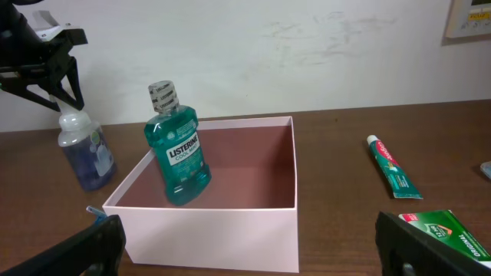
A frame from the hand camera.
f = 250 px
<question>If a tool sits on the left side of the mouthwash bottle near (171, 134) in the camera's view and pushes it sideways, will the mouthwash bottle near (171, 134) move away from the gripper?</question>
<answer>no</answer>
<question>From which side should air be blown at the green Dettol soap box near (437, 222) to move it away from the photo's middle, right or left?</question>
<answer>left</answer>
